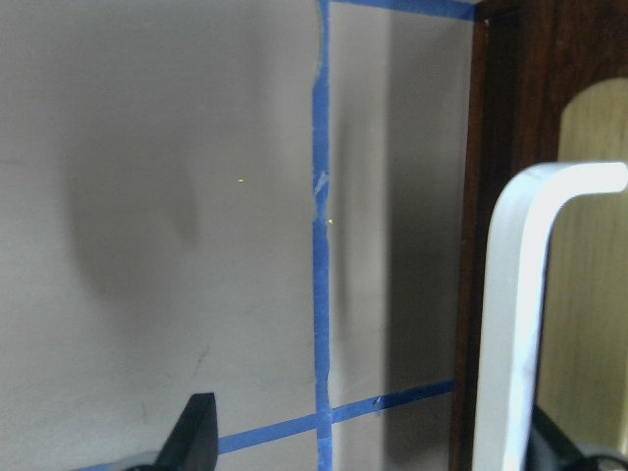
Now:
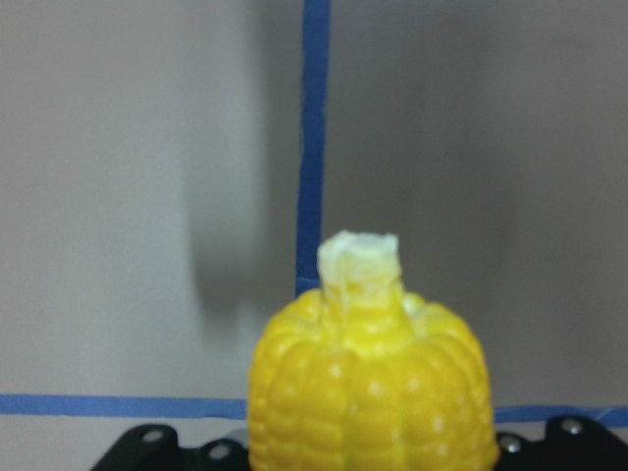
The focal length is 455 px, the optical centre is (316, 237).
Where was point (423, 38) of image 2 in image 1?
out of view
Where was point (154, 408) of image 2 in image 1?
out of view
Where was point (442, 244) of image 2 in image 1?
out of view
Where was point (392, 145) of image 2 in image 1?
out of view
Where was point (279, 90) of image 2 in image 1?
out of view
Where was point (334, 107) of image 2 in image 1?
out of view
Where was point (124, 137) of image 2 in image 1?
out of view
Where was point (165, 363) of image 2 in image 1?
out of view
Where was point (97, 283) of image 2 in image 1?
out of view
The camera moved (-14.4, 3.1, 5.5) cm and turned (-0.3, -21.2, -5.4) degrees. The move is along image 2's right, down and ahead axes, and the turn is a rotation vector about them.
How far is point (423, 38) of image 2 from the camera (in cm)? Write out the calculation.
In image 1: out of view, so can't triangulate
Estimated depth ~ 17.1 cm
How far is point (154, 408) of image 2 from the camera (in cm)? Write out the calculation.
In image 1: out of view, so can't triangulate
Estimated depth ~ 19.9 cm
